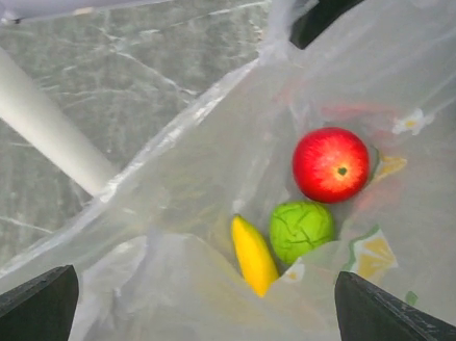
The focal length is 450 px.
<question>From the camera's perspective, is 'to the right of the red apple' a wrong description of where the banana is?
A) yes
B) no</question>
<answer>A)</answer>
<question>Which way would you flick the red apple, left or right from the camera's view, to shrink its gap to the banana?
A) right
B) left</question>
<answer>B)</answer>
